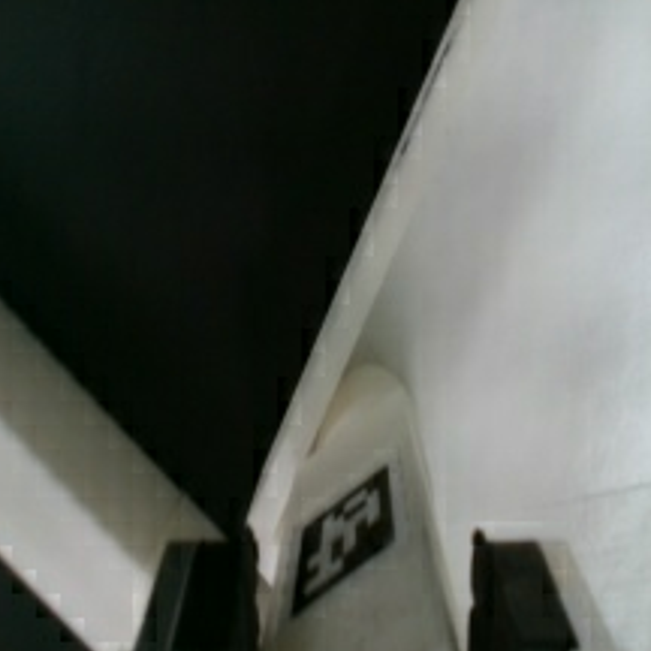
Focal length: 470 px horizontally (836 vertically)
Along the camera's viewing axis, pixel (x=625, y=375) is 143 millimetres out.
Between pixel (x=110, y=580) and pixel (x=269, y=426), the one that lies farther from the camera is pixel (x=269, y=426).
The camera is separated from pixel (x=197, y=176) by 149 millimetres.
Measured from the camera, pixel (x=58, y=613) is 134 millimetres away.
